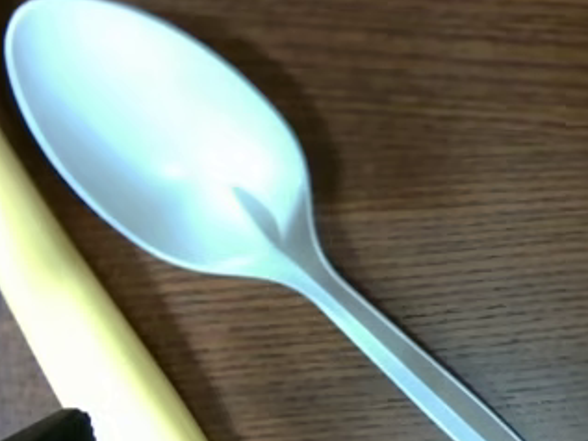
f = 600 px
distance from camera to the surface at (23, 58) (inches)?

4.3 in from the camera.

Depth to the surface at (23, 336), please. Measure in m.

Approximately 0.132 m.

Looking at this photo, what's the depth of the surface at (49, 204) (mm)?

Depth: 126 mm.

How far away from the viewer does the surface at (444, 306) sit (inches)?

The depth is 5.4 in.

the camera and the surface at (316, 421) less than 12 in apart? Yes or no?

Yes.

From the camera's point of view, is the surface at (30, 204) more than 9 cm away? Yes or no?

Yes.

